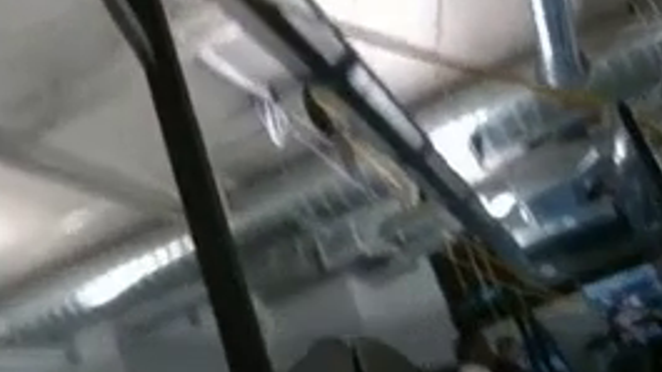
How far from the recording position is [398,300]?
585.5 centimetres

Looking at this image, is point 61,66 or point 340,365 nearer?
point 340,365

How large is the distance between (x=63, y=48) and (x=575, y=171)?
3.810m

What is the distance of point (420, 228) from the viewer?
593.4 centimetres

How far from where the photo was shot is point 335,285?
5935 mm

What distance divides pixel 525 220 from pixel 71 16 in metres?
3.822

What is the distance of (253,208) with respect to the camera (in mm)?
5169

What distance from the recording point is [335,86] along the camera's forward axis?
114.19 inches

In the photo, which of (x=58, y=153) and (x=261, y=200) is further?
(x=261, y=200)

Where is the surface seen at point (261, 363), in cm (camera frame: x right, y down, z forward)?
(-7.4, 18.5, 83.3)

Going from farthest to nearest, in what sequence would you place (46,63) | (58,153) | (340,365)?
1. (58,153)
2. (46,63)
3. (340,365)

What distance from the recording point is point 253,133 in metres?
4.798

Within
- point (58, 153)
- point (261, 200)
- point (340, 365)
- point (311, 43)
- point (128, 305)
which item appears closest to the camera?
point (340, 365)

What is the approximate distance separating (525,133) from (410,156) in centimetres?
179.1

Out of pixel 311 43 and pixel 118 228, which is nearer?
pixel 311 43

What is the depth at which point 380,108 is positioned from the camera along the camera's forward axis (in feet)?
10.630

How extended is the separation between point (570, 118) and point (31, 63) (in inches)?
134.45

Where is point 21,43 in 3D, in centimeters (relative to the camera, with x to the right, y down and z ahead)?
(-130.3, -59.5, 335.7)

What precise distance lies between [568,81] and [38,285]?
3572 millimetres

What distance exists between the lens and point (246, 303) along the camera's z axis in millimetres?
857

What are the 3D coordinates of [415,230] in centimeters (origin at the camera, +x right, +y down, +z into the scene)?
(60.5, 33.3, 594.2)

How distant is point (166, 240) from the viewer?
5282mm

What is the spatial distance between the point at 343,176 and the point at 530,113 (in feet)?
4.013
